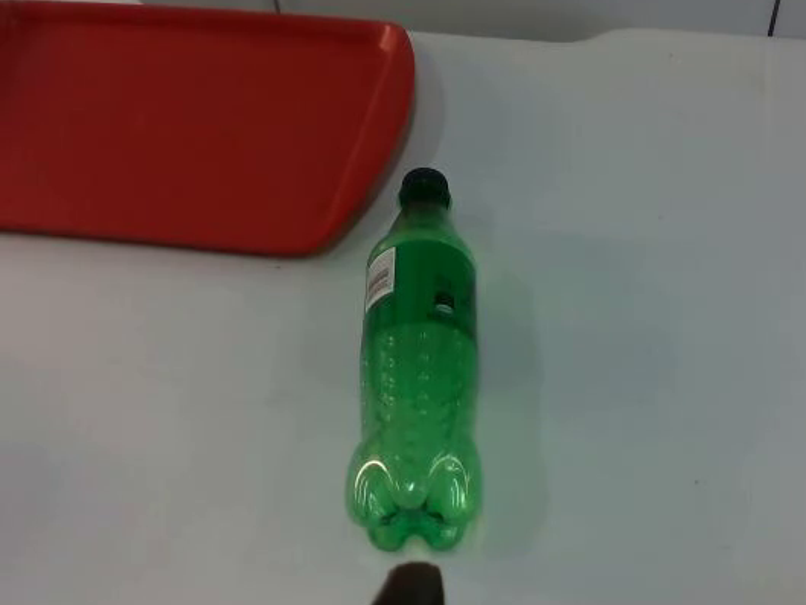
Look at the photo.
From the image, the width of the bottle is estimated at 5.6 centimetres.
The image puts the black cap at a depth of 54.6 centimetres.
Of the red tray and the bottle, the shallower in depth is the bottle.
